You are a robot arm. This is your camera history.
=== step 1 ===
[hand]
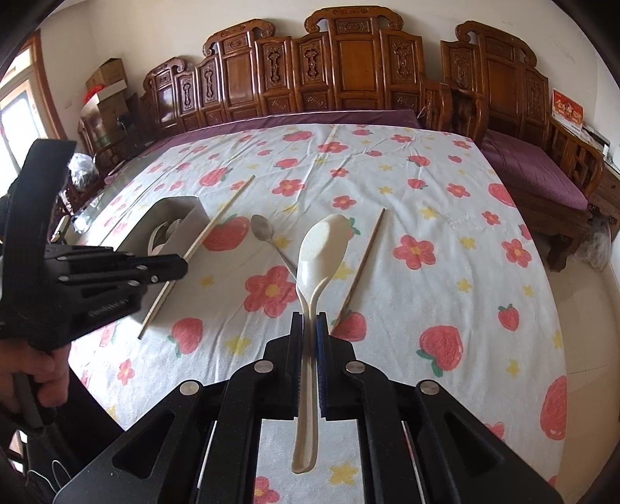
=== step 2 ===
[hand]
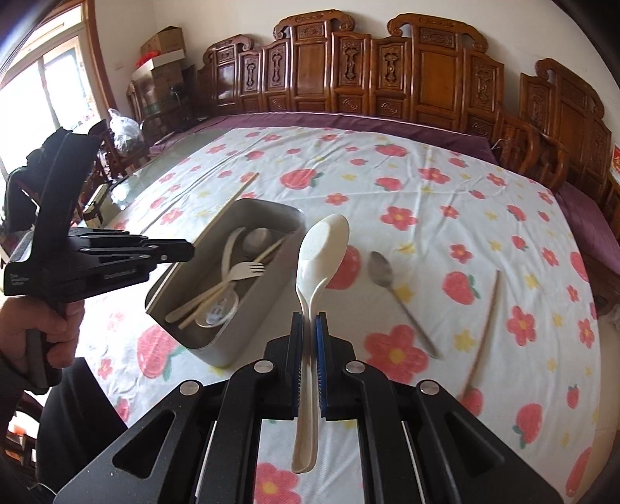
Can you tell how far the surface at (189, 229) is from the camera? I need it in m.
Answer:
0.386 m
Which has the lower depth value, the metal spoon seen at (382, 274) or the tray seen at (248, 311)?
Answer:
the tray
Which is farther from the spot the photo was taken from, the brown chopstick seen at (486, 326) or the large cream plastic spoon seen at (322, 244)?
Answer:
the brown chopstick
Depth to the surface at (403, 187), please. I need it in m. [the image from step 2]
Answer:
0.397 m
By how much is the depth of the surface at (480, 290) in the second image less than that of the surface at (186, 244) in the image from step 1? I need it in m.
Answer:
0.070 m
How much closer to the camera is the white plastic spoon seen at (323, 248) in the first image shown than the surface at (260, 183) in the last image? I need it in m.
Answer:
0.327 m
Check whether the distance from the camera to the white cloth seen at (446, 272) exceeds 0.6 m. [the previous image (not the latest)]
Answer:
no
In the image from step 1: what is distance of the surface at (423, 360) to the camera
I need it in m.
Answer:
0.193 m
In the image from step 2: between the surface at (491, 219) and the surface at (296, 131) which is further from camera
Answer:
the surface at (296, 131)
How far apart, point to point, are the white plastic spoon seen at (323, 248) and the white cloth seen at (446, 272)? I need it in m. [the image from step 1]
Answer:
0.198 m
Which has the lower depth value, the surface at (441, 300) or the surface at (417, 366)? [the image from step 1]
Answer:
the surface at (417, 366)
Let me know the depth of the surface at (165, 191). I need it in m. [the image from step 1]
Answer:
0.505 m
